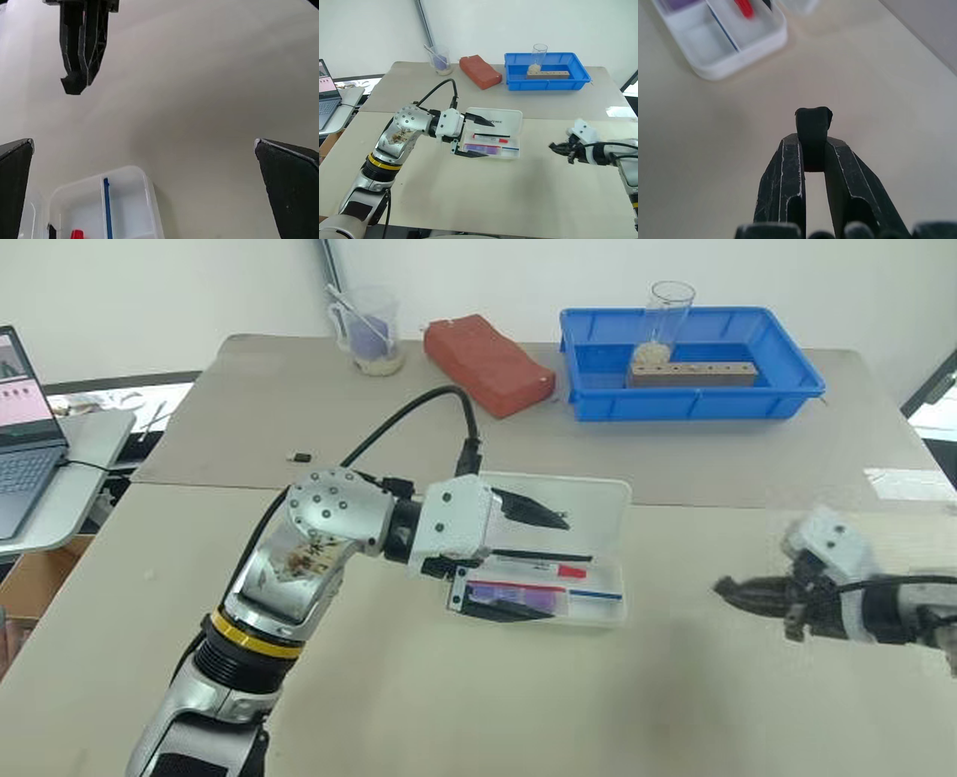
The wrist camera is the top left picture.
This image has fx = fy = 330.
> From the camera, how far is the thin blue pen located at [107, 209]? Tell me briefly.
Close to 255 millimetres.
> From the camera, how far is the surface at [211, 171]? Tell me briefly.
Close to 264 millimetres.
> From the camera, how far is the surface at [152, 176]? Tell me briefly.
Close to 274 millimetres.
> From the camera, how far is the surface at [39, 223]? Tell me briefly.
Close to 271 millimetres.
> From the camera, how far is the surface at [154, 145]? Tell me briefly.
Close to 294 millimetres.
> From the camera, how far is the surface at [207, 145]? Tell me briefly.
Close to 280 millimetres.
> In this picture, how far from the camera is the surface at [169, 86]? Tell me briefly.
341 millimetres or so.
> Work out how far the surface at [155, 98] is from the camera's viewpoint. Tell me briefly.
Somewhere near 334 millimetres.
